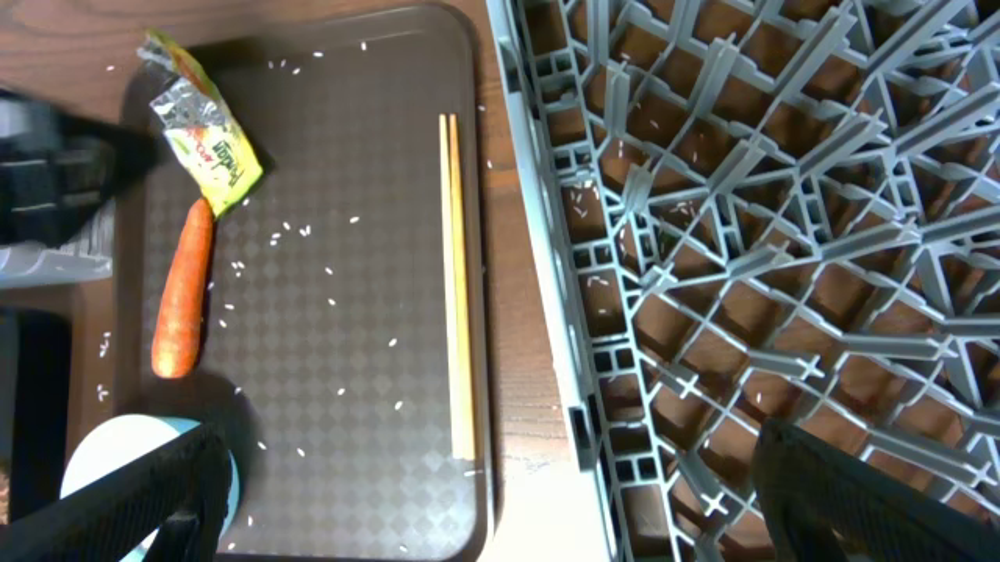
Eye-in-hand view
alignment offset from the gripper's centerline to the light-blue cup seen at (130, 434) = 10 in left, 7 in down
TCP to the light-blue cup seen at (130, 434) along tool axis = 8 in
